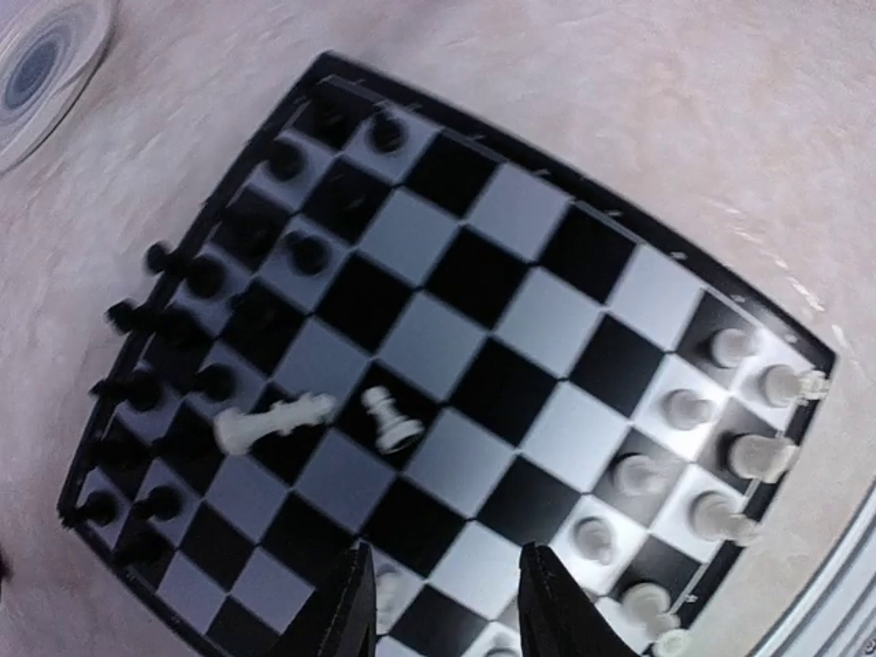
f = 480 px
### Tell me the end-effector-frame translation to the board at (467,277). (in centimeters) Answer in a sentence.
The move is 1.0 centimeters to the right, 2.4 centimeters up and 11.3 centimeters forward.

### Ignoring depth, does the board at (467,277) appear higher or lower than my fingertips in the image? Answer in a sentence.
In the image, the board at (467,277) appears higher than the fingertips.

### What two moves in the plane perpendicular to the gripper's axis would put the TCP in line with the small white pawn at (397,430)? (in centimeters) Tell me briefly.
You'd move 1.7 centimeters to the left and 2.6 centimeters down.

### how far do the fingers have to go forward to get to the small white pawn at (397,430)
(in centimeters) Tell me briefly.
The small white pawn at (397,430) is 8.3 centimeters ahead.

